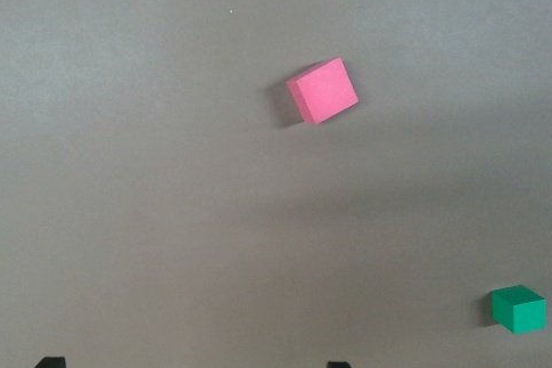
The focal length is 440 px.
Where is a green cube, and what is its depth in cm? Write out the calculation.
Location: (519, 309)
Opposite edges: (517, 286), (521, 333)
Size in the image = √((521 - 517)² + (333 - 286)²) = 47 px
Physical size ≈ 7.1 cm
Distance = focal length · physical size / size in the image = 440 · 7.1 / 47 = 66.5 cm
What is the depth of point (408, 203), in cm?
64.3
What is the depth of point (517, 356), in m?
0.727
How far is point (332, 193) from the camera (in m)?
0.633
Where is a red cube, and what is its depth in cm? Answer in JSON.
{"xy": [323, 89], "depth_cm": 53.4}
